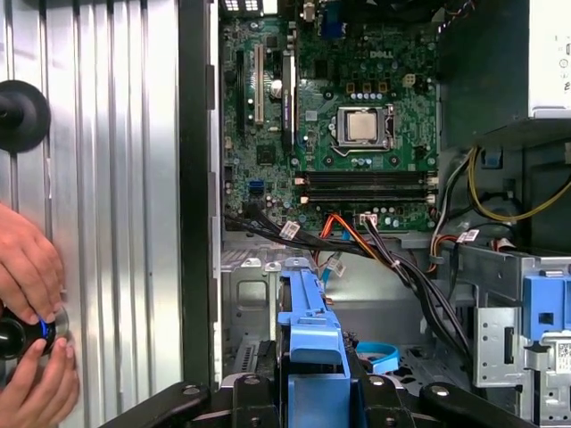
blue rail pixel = [308, 325]
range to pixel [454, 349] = 30.1 cm
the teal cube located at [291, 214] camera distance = No teal cube in this image
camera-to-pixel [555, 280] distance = 25.3 cm
